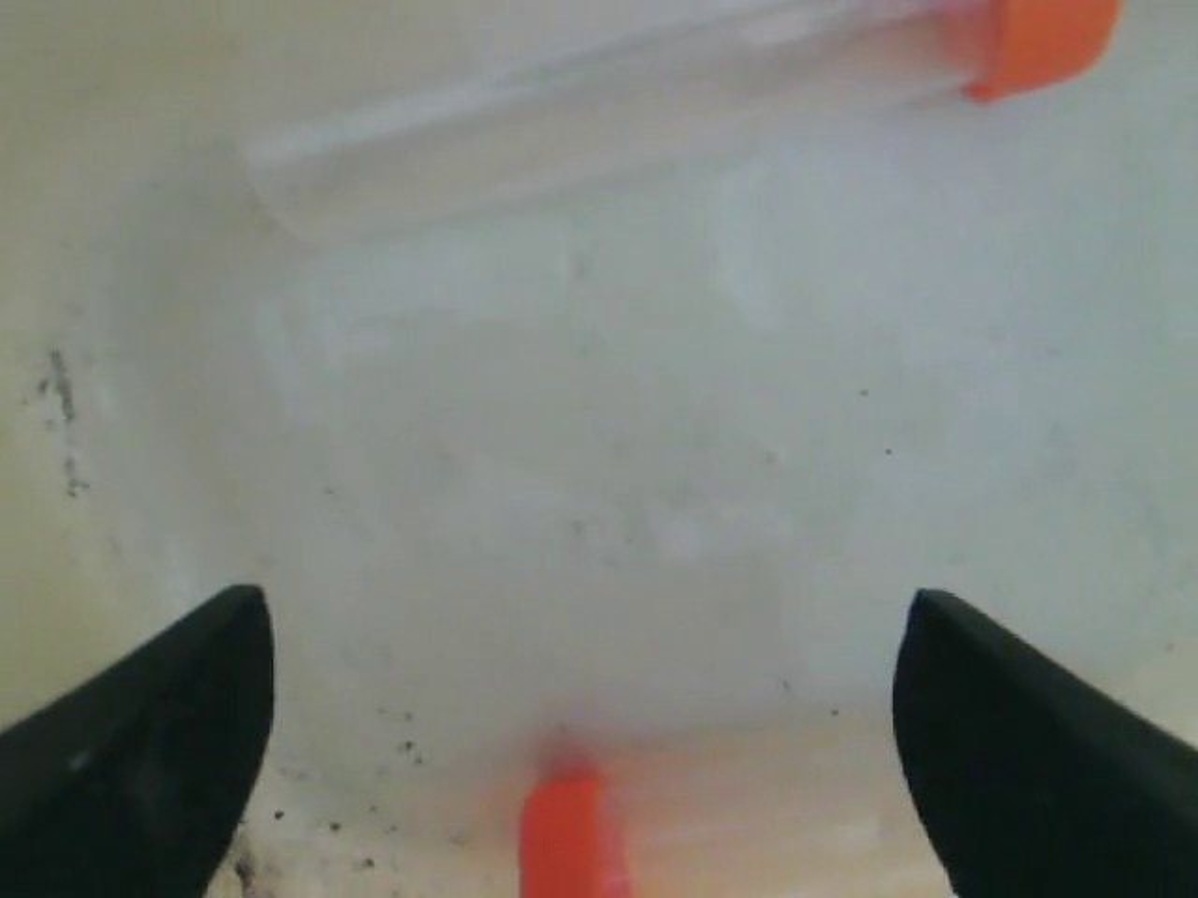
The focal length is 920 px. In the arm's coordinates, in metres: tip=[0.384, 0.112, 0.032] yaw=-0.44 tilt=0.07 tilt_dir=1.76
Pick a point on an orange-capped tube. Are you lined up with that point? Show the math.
Orange-capped tube: at (414, 111)
Going straight down, the gripper lands at: (599, 547)
Gap right in the image ≈ -0.028 m
Gap up in the image ≈ 0.067 m
Image right, in the arm's axes = (cos(yaw), sin(yaw)) = (cos(-0.44), sin(-0.44)) = (0.905, -0.426)
Image up, in the arm's axes = (-sin(yaw), cos(yaw)) = (0.426, 0.905)
Move = gap right × image right + gap up × image up = -0.028 × (0.905, -0.426) + 0.067 × (0.426, 0.905) = (0.003, 0.073) m
Target = tip + move = (0.384, 0.112) + (0.003, 0.073) = (0.387, 0.185) m
Length of the move = √(0.003² + 0.073²) = 0.073 m
Lined up (within 0.02 m)? 0.073 ≥ 0.02, so no
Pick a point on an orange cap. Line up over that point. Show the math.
Orange cap: at (1034, 45)
Going straight down, the gripper lands at: (599, 547)
Gap right in the image ≈ 0.050 m
Gap up in the image ≈ 0.075 m
Image right, in the arm's axes = (cos(yaw), sin(yaw)) = (cos(-0.44), sin(-0.44)) = (0.905, -0.426)
Image up, in the arm's axes = (-sin(yaw), cos(yaw)) = (0.426, 0.905)
Move = gap right × image right + gap up × image up = 0.050 × (0.905, -0.426) + 0.075 × (0.426, 0.905) = (0.077, 0.047) m
Target = tip + move = (0.384, 0.112) + (0.077, 0.047) = (0.461, 0.159) m
Length of the move = √(0.077² + 0.047²) = 0.090 m
Already lined up (within 0.02 m)? 0.090 ≥ 0.02, so no
